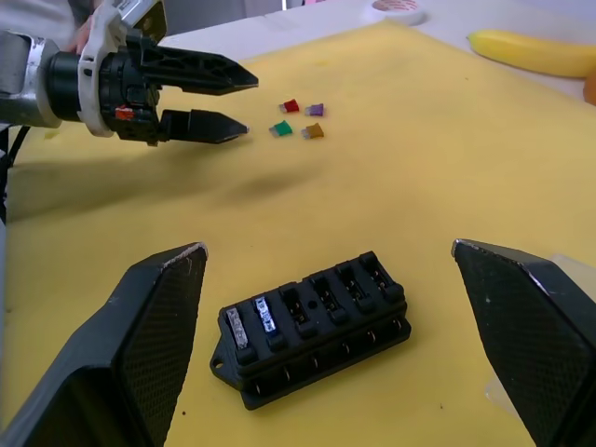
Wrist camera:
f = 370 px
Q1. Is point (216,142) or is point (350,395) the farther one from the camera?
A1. Point (216,142).

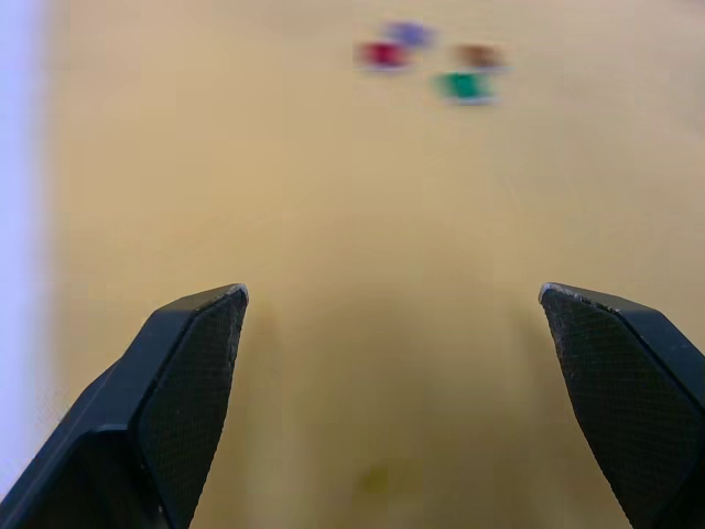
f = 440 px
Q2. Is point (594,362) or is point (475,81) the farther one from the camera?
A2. Point (475,81).

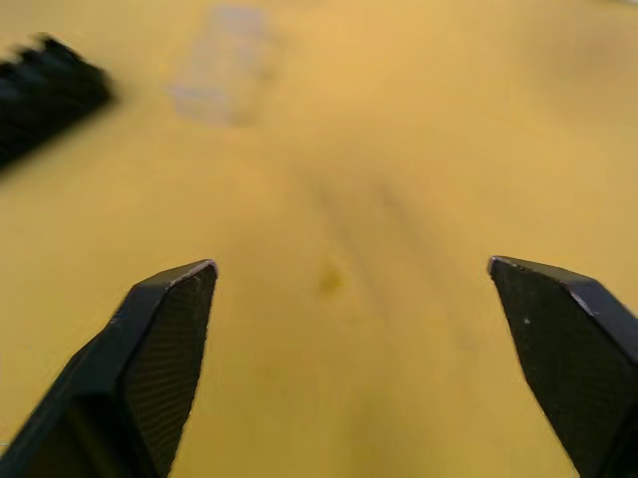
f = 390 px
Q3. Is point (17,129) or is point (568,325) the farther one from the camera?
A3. Point (17,129).

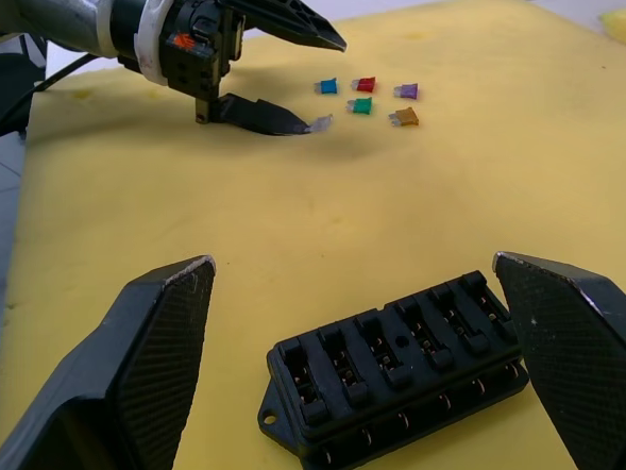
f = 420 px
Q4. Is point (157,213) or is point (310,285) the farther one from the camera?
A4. Point (157,213).

